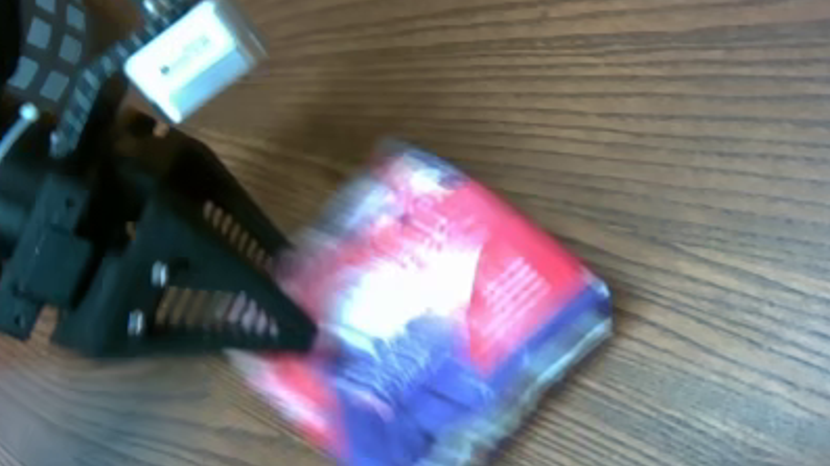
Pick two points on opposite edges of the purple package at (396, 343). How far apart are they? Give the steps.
Real size ~ 13.6 cm
Opposite edges: (308, 435), (521, 217)
Size in the image = sqrt((521 - 308)**2 + (435 - 217)**2) = 305 px
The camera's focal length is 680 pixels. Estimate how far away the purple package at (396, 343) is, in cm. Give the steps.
Distance from the camera = focal length * real size / size in the image = 680 * 13.6 / 305 = 30.3 cm
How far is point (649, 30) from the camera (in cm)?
32.4
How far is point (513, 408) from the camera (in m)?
0.292
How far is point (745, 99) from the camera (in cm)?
29.7
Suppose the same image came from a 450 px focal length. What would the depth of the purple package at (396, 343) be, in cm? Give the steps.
Distance from the camera = focal length * real size / size in the image = 450 * 13.6 / 305 = 20.1 cm
